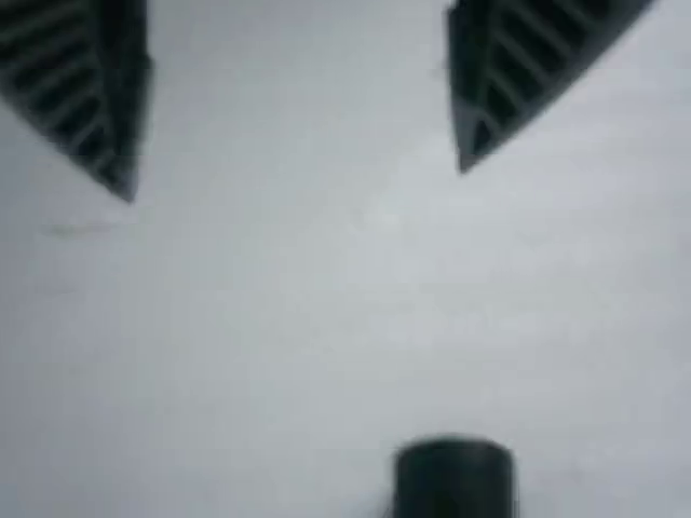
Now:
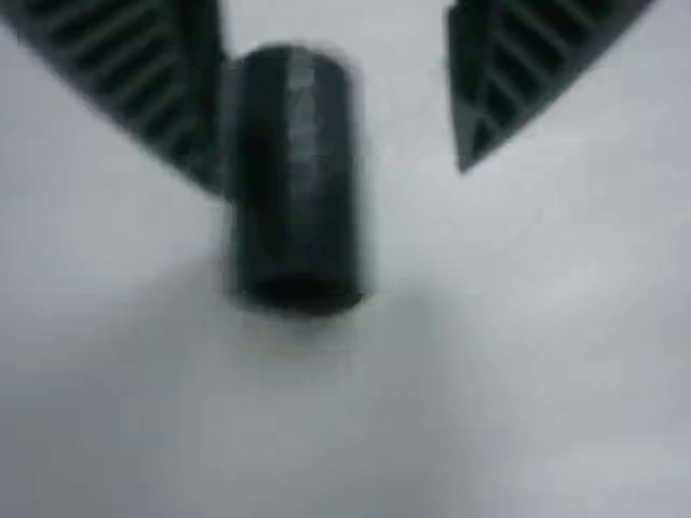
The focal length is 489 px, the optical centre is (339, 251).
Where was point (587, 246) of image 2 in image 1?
hidden
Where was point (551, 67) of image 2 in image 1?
on the gripper
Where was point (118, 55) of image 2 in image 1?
on the gripper
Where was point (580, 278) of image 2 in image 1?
hidden
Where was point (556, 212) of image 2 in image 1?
hidden
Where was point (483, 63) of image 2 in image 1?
on the gripper
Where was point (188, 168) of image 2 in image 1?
on the gripper
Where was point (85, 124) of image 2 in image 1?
out of view
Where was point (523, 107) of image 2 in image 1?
on the gripper
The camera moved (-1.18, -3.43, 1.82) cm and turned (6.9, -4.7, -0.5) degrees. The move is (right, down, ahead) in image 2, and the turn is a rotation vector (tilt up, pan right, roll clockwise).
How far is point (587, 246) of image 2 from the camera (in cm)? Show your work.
In image 1: hidden, so can't triangulate
Estimated depth ≈ 14.3 cm
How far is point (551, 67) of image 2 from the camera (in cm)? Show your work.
In image 1: it moves with the camera, so can't triangulate
Estimated depth ≈ 6.3 cm
